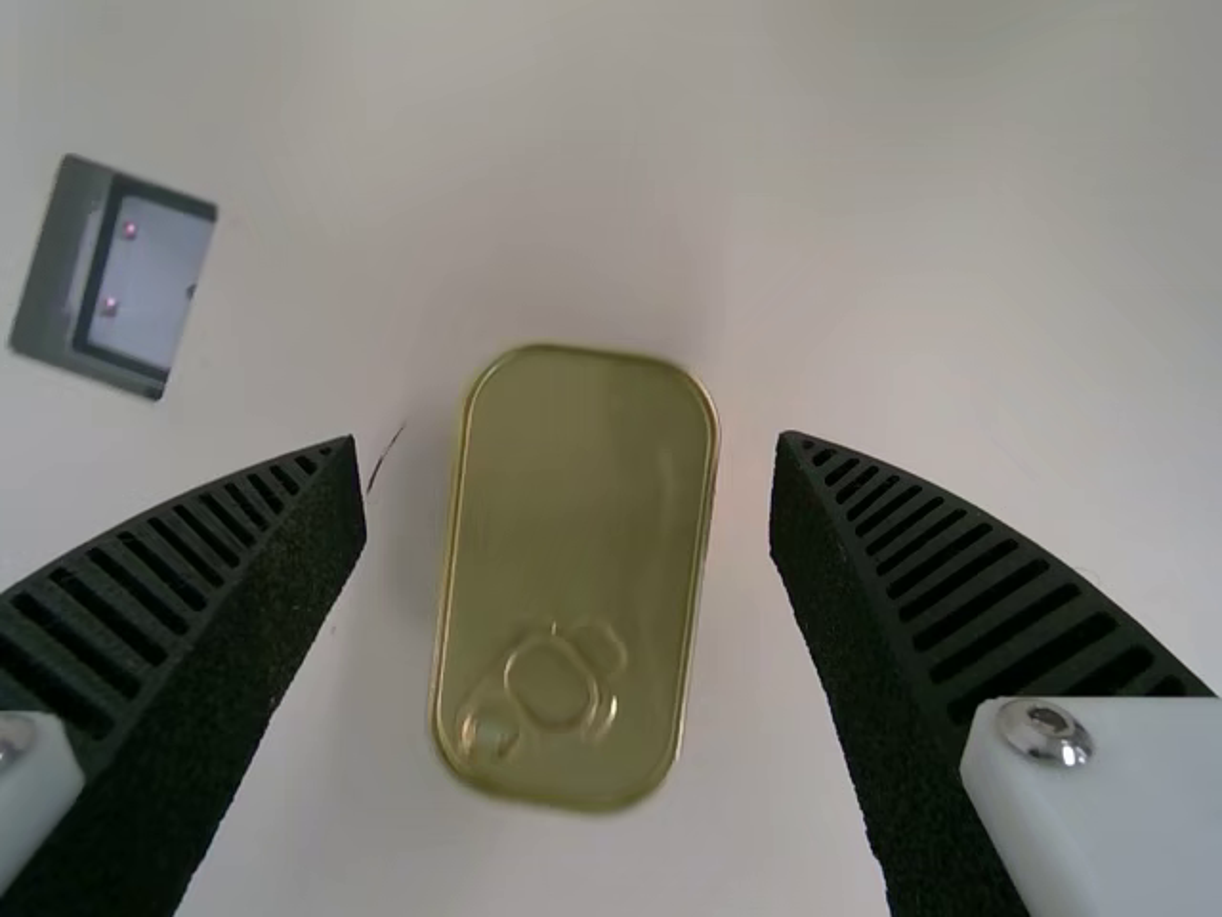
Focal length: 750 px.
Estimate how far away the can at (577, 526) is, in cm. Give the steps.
Actual span ≈ 12.7 cm
Edges: (545, 803), (598, 350)
Apparent span = √((598 - 545)² + (803 - 350)²) = 456 px
Distance from the camera = focal length · actual span / apparent span = 750 · 12.7 / 456 = 20.9 cm
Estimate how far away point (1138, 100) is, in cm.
19.3
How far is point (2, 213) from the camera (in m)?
0.214
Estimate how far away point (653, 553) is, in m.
0.204
